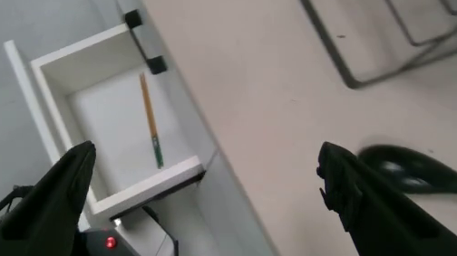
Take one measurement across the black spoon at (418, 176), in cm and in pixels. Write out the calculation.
Real size ≈ 3.3 cm
Edges: (411, 192), (429, 156)
Size in the image = √((429 − 411)² + (192 − 156)²) = 40 px
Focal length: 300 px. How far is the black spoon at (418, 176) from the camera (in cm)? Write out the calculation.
Distance = focal length × real size / size in the image = 300 × 3.3 / 40 = 24.8 cm
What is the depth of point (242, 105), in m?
0.262
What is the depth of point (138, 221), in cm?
75.6
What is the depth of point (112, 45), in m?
0.613
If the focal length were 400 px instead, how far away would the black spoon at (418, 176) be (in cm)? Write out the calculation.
Distance = focal length × real size / size in the image = 400 × 3.3 / 40 = 33.0 cm
